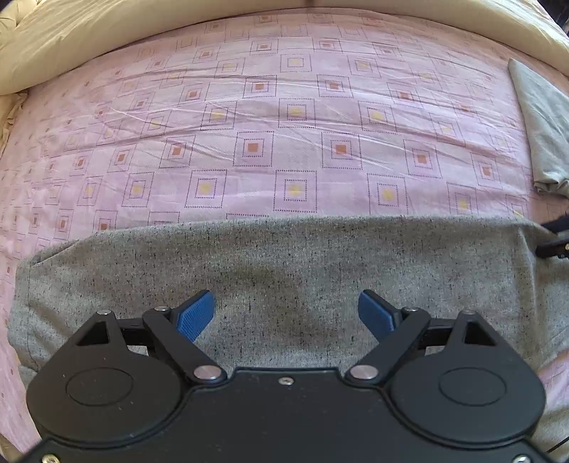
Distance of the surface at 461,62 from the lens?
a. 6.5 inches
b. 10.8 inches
b
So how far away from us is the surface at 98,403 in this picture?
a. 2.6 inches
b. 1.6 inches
b
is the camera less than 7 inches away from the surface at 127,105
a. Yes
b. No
b
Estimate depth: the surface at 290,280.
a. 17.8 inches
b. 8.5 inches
b
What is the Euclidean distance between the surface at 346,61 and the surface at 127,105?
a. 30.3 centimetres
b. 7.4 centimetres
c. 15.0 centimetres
a
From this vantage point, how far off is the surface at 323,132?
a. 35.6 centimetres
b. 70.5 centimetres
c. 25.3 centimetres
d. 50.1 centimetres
c
